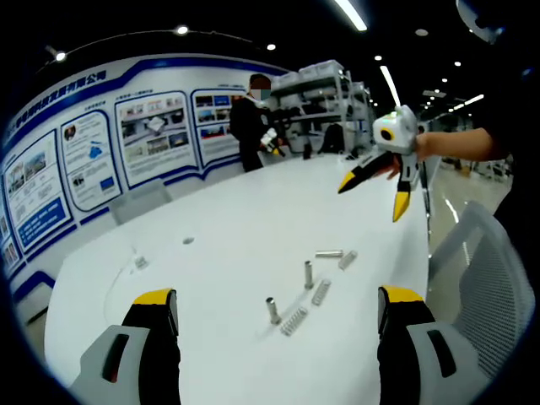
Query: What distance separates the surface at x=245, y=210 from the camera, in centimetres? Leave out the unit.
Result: 66.8
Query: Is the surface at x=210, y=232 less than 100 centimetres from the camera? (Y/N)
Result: Y
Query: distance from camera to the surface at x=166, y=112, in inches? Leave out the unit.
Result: 65.6
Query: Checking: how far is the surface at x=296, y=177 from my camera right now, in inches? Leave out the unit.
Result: 40.2
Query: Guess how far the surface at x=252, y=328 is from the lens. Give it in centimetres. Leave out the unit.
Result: 23.0
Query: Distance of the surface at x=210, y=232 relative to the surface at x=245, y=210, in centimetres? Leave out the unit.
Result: 17.2
